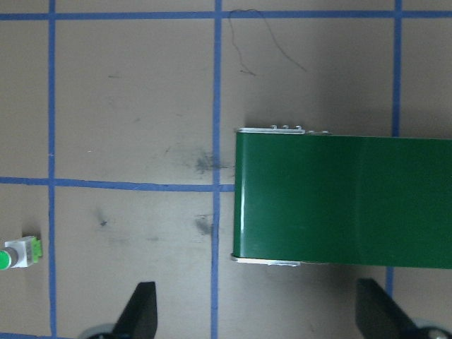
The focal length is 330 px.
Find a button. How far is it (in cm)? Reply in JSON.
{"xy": [15, 253], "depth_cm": 43.2}
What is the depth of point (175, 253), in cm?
44.9
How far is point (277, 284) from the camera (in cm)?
44.0
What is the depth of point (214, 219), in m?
0.442
